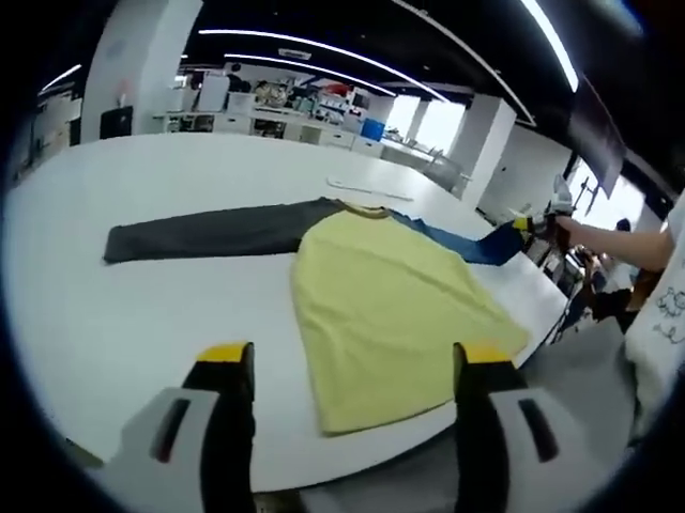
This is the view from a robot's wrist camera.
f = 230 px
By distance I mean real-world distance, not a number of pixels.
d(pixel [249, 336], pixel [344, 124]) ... 3324 millimeters
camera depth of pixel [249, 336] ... 188 millimeters
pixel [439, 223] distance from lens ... 616 millimeters
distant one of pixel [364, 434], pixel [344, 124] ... Pixel [344, 124]
